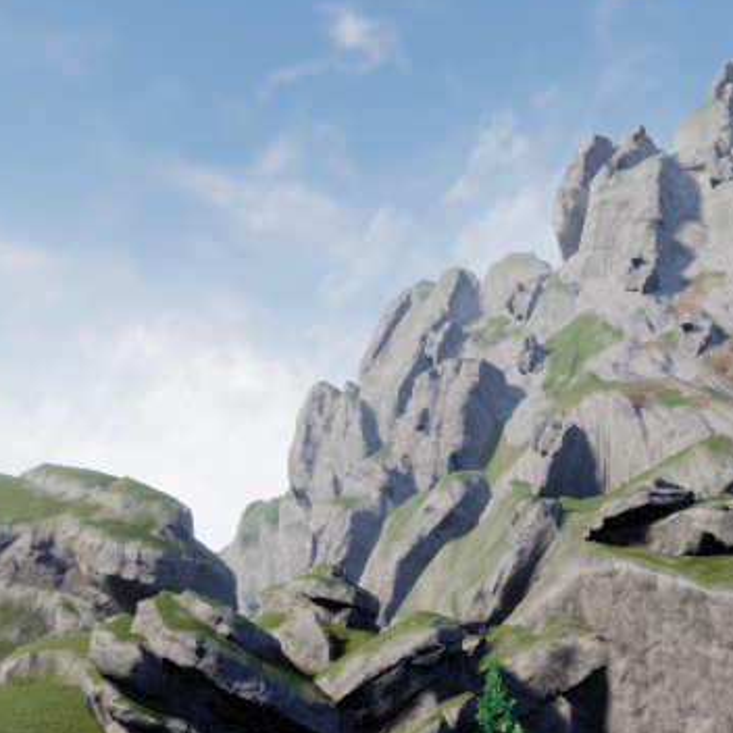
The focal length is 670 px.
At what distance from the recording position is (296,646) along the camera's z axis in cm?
5633

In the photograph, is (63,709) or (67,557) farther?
(67,557)

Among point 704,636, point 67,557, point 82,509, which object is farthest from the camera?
point 82,509

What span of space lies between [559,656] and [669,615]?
9566 mm

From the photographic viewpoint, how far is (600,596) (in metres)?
60.3

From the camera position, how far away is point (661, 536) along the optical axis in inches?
2446

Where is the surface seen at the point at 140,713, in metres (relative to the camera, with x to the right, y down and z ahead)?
(-15.82, 23.61, 46.88)

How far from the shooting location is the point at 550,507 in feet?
259

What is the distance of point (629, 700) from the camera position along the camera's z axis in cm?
5779

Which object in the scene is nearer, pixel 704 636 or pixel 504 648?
pixel 704 636

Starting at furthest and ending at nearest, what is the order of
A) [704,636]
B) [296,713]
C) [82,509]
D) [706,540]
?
[82,509] > [706,540] > [704,636] > [296,713]

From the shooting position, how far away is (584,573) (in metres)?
62.2

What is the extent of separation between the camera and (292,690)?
163 feet

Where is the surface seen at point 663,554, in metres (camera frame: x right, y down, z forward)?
(25.02, 15.85, 61.39)

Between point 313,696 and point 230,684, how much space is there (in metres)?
6.65

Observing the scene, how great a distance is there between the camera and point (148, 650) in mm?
48226

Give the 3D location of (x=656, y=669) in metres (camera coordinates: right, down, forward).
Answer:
(22.07, 23.17, 56.19)

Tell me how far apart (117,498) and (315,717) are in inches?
1588

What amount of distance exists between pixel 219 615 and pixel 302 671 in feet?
30.1

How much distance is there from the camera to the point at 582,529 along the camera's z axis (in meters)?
77.1

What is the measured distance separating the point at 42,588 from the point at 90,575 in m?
5.13

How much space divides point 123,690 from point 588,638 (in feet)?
123

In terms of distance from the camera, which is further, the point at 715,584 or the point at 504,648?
the point at 504,648
